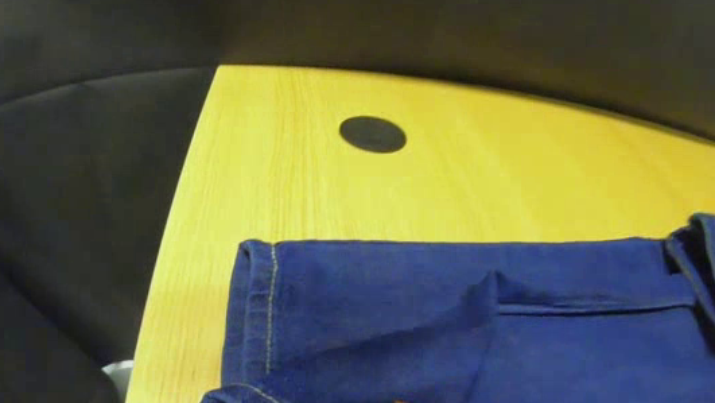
Q: Which is nearer to the camera, would you say: point 603,306 or point 475,107?
A: Point 603,306.
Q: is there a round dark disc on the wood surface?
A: Yes, there's a dark round disc on it.
Q: Estimate how far from the lens the yellow wooden counter at 284,190 is. Roughly is fine.
A: 27 cm.
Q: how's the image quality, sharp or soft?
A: a bit soft and grainy
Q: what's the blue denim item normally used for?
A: wearing as clothing
Q: how far is it point 117,28 to the yellow wooden counter at 284,190
Roughly is fine.
A: 25 cm.
